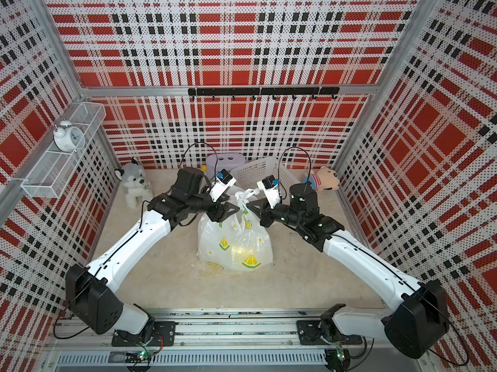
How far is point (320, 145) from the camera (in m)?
1.174
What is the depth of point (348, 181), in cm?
117.8
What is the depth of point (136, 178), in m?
0.967
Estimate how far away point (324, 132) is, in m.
1.100
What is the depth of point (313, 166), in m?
1.271
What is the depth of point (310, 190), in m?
0.588
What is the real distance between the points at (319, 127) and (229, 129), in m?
0.427
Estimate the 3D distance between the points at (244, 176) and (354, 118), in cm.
56.5
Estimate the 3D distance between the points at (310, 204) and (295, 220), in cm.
7.4
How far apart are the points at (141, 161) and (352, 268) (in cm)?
108.9
